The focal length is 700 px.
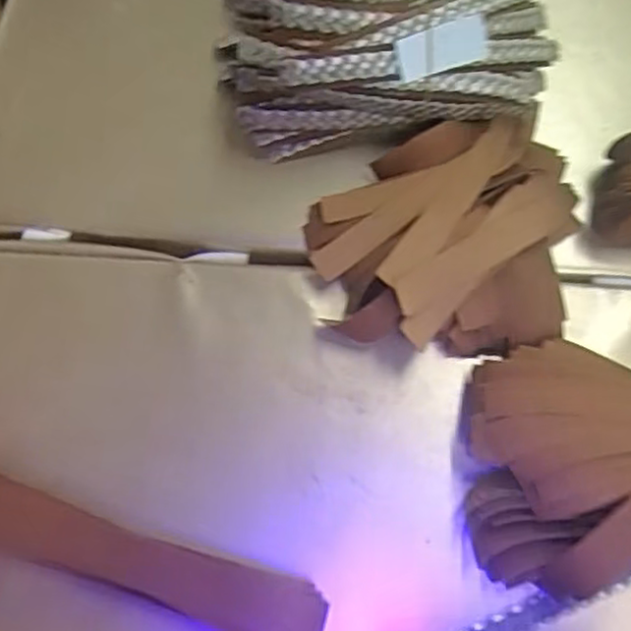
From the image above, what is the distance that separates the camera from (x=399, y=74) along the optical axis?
0.353m

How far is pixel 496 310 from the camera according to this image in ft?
1.151

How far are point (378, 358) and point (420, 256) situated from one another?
5.8 cm

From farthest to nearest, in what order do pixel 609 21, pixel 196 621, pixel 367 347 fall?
pixel 609 21 → pixel 367 347 → pixel 196 621

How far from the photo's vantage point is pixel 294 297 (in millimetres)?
382

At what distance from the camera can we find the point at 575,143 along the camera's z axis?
408mm

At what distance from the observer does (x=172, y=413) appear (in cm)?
36.9

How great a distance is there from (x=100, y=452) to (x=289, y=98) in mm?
203

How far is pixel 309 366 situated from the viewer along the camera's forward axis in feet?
1.216

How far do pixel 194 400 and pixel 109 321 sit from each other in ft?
0.208

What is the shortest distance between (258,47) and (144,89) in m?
0.102

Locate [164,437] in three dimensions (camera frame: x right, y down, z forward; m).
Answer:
(-0.072, 0.059, 0.364)

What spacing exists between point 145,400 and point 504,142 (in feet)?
0.749

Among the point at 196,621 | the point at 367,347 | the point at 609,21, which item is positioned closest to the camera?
the point at 196,621

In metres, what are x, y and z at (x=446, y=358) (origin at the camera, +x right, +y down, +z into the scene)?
(0.070, 0.023, 0.371)

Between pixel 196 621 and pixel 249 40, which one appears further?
pixel 249 40

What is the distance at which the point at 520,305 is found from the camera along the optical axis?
1.159 feet

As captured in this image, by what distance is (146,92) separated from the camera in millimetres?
433

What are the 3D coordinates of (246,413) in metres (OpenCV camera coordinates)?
(-0.033, 0.048, 0.367)

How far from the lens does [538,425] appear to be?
322 millimetres

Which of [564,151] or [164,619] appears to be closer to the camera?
[164,619]

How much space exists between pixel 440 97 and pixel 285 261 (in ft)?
0.411
